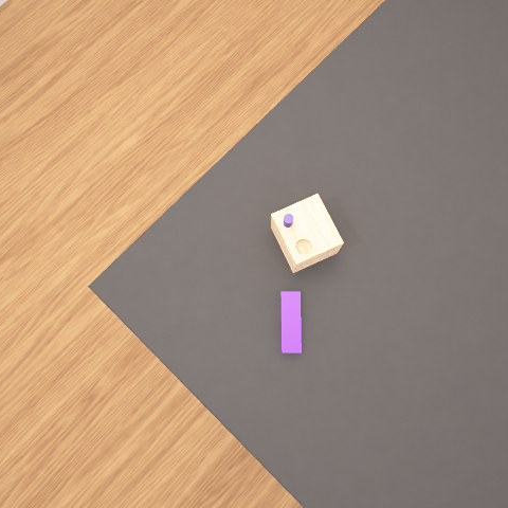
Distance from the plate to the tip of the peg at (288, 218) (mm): 18
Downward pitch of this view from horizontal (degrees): 76
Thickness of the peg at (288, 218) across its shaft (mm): 12
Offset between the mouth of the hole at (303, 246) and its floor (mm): 8
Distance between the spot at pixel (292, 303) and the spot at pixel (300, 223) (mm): 101
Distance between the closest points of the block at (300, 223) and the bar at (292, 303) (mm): 25
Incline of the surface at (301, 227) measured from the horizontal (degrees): 0
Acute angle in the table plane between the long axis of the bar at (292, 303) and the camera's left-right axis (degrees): 90
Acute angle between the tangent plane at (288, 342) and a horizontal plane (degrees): 0
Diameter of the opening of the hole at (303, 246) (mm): 20
